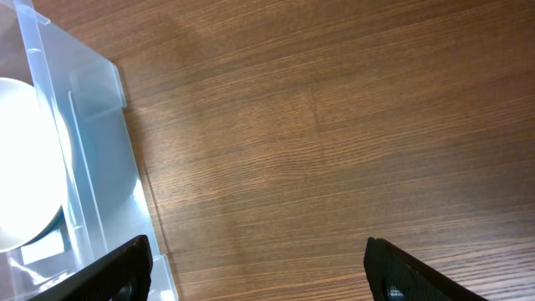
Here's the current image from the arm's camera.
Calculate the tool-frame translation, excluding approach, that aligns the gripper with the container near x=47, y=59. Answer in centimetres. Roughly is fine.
Move the gripper 20 cm left and 4 cm up.
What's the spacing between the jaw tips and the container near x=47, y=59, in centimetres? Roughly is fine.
About 27 cm straight-line.
